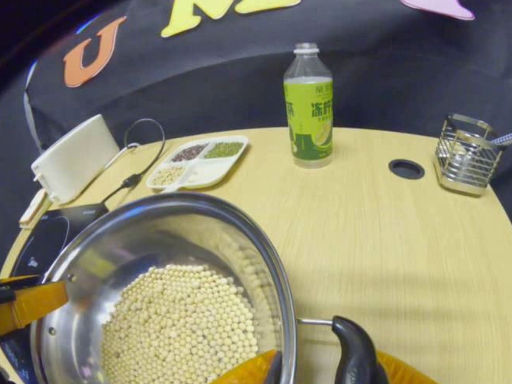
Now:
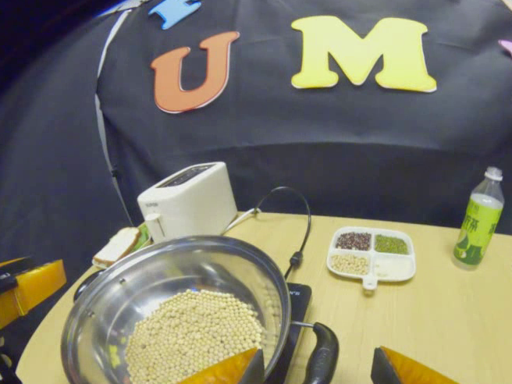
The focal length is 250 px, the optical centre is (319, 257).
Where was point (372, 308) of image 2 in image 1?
hidden
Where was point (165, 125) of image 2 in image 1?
[72, 96]
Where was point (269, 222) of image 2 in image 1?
[138, 154]
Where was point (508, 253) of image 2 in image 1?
[388, 150]
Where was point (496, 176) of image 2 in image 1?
[309, 49]
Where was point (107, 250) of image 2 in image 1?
[29, 211]
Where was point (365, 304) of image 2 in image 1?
hidden
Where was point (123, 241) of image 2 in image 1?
[39, 201]
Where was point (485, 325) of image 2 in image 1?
[292, 231]
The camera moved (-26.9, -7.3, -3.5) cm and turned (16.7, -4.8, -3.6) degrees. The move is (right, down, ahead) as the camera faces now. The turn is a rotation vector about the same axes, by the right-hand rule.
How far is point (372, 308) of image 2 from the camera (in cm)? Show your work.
Match in image 1: hidden, so can't triangulate
Depth by eye: about 36.9 cm
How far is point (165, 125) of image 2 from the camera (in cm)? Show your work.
Match in image 1: (72, 96)
Lens distortion: too large to triangulate
Depth by eye: about 56.4 cm
